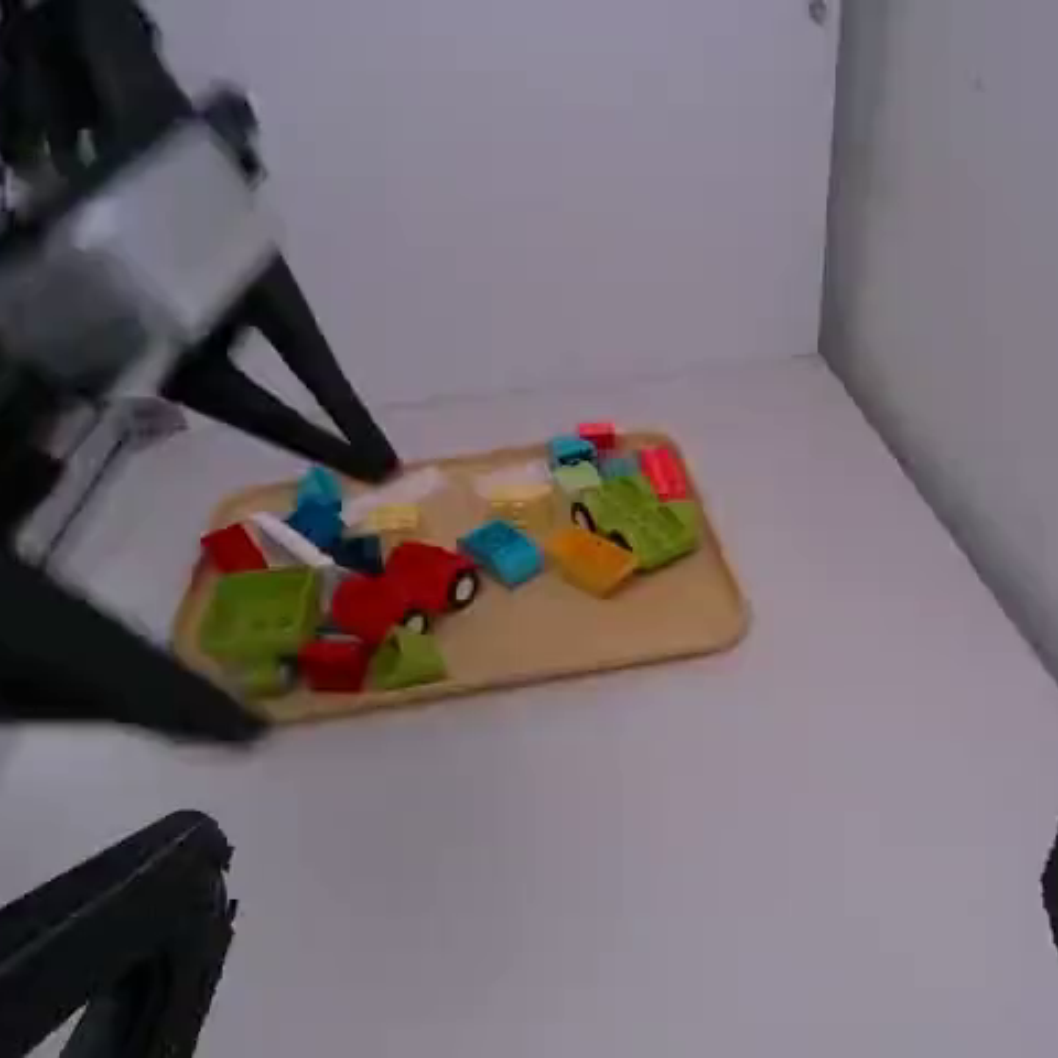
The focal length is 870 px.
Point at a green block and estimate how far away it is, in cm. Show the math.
Pixel: (263, 611)
Opposite edges: (202, 625), (320, 614)
Apparent size = √((320 − 202)² + (625 − 614)²) = 119 px
Real size ≈ 7.2 cm
Depth = focal length × real size / apparent size = 870 × 7.2 / 119 = 52.6 cm
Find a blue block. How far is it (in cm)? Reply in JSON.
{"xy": [497, 545], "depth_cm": 61.4}
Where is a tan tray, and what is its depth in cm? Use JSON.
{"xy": [532, 633], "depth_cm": 57.1}
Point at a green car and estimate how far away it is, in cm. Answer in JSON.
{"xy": [624, 512], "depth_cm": 63.4}
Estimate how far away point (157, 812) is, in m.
0.47
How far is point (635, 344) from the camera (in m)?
0.85
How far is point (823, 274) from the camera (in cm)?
84.1
